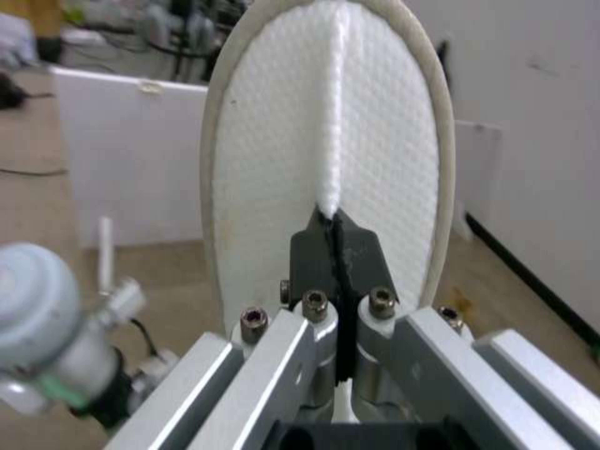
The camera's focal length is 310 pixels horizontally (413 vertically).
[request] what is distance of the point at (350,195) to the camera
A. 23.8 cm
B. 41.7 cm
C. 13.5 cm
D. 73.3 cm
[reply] C.
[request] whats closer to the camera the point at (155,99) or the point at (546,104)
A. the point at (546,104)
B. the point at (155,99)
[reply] B.
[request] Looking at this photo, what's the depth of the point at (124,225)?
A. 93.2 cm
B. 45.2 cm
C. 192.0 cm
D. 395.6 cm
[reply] A.
